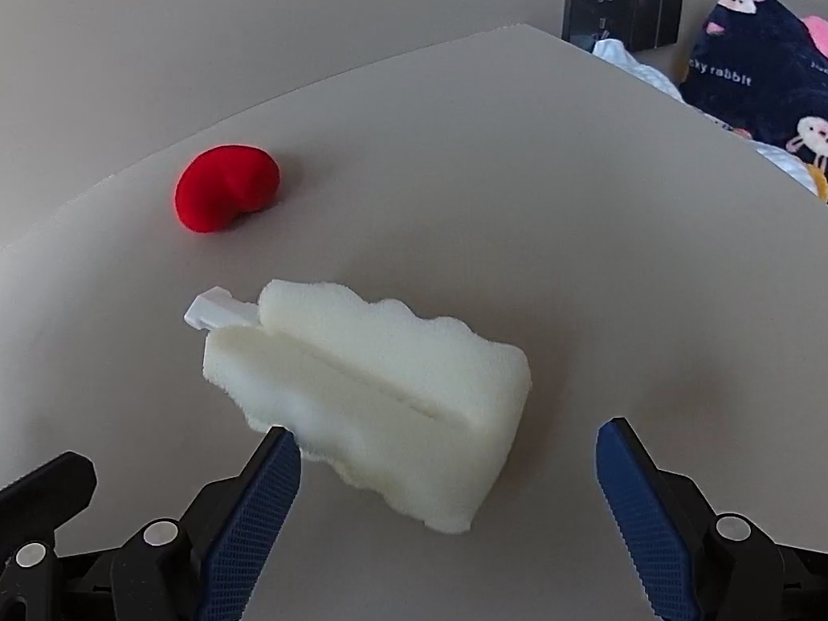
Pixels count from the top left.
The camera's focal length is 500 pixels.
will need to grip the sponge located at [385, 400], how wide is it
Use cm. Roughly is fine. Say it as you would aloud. Five centimetres
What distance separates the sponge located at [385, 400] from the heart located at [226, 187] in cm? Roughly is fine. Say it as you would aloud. Thirteen centimetres
